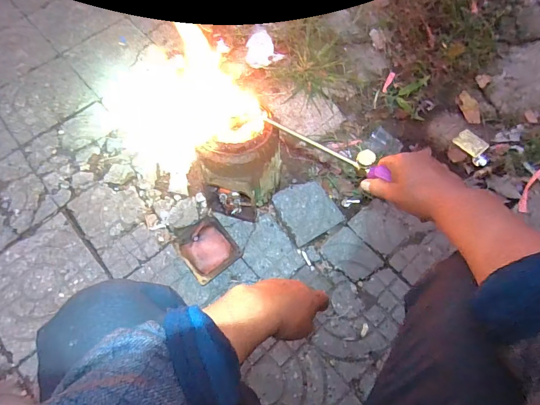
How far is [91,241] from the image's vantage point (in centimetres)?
82.5

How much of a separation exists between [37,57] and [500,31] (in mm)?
1437

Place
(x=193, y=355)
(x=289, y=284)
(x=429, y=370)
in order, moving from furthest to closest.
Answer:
(x=289, y=284)
(x=429, y=370)
(x=193, y=355)

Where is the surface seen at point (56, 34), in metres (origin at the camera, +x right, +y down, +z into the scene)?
(-0.701, -0.554, 1.154)

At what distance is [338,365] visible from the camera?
731mm

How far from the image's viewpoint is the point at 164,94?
3.383 ft

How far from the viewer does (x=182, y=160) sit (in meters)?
0.920

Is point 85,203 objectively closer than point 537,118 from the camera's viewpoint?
Yes

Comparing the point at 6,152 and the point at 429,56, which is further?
the point at 429,56

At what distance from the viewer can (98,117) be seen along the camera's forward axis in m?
0.995

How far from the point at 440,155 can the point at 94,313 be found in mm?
914

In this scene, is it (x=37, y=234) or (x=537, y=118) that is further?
(x=537, y=118)

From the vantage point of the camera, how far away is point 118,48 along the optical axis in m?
1.106

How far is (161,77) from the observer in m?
1.059

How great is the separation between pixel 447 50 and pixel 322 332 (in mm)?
895

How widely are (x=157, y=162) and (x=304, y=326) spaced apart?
0.652 meters

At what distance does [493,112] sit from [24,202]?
1269 mm

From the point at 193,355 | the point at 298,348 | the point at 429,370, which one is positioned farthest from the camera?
the point at 298,348

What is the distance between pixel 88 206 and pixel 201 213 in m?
0.277

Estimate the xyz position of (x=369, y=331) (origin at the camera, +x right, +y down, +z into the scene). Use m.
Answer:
(0.215, 0.280, 0.762)

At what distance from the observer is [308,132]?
985mm

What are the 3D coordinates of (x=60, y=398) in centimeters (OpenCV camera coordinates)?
(-15.9, 14.9, 26.7)

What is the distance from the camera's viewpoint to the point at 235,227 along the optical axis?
33.09 inches
